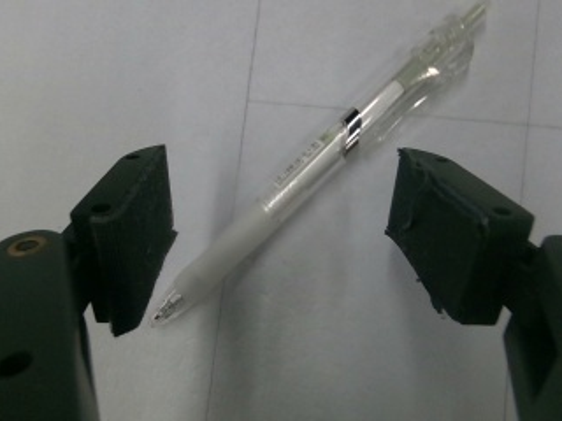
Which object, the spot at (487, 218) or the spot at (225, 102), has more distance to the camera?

The spot at (225, 102)

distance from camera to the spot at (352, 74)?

Roughly 13.2 centimetres

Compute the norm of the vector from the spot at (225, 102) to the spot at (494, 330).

Roughly 11.6 centimetres

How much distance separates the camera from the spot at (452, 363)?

Roughly 12.5 centimetres

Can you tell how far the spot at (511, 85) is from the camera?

Roughly 12.9 centimetres

